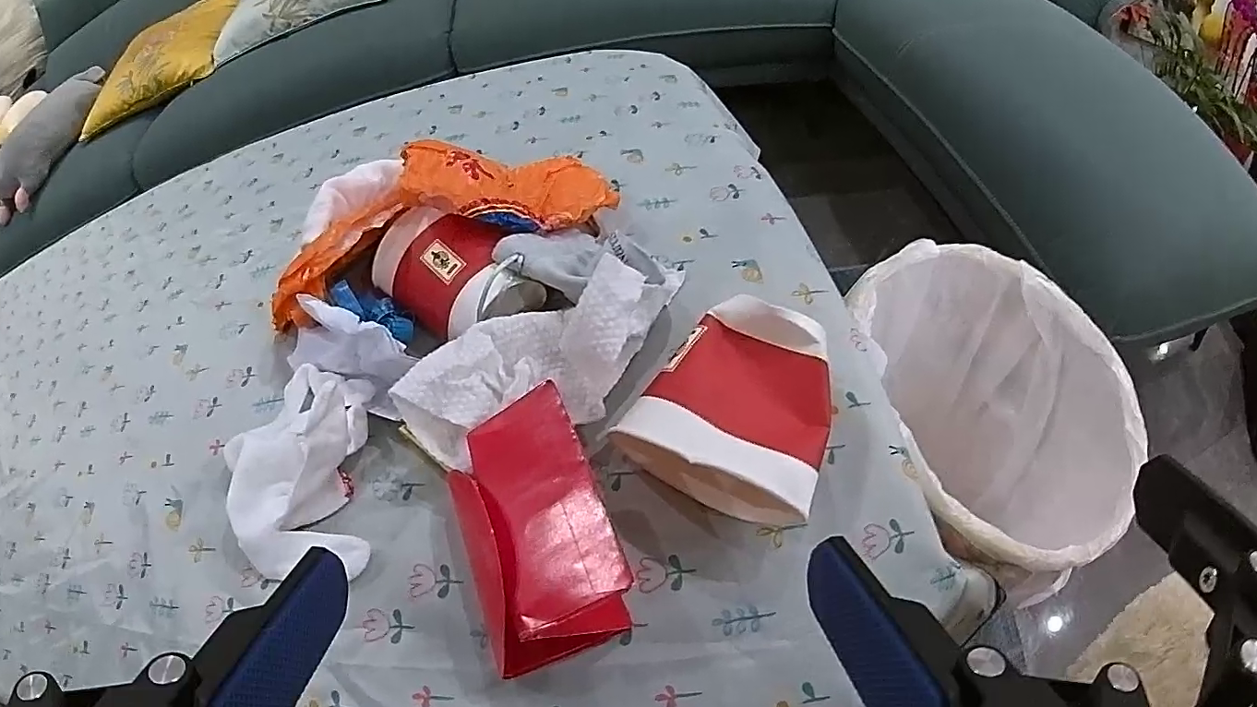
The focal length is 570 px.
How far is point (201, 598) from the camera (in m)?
0.232
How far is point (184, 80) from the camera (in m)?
0.872
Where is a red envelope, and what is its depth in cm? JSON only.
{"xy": [553, 573], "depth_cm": 18.0}
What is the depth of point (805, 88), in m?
1.152
